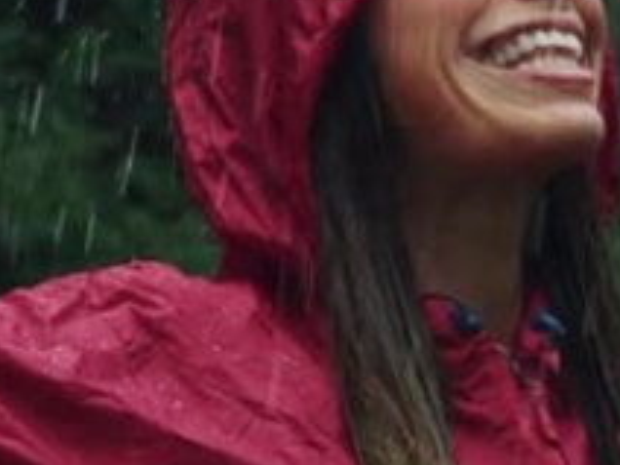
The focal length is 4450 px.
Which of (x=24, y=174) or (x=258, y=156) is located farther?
(x=24, y=174)

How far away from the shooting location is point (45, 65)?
883 centimetres

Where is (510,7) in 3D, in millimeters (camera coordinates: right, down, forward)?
(187, -210, 4151)

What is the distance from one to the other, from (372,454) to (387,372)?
98mm

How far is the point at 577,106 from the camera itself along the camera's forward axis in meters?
4.11

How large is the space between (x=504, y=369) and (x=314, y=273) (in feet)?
0.64

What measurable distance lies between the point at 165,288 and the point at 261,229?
0.12 m

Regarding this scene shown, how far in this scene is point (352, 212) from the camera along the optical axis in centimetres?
409

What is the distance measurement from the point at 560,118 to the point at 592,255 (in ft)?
0.75

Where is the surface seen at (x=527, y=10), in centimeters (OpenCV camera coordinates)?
(20, -21, 415)

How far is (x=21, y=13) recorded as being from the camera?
9.04 metres

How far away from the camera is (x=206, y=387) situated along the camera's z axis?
391cm

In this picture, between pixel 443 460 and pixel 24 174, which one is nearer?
pixel 443 460

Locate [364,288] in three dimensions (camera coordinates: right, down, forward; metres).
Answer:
(0.05, 0.05, 4.03)

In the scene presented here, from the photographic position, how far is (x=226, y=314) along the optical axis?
400 centimetres

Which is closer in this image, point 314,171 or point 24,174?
point 314,171

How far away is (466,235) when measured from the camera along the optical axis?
416 centimetres

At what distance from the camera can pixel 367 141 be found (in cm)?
416

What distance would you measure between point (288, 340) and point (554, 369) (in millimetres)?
310

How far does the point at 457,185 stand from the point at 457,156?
5 cm

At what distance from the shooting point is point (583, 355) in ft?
13.9
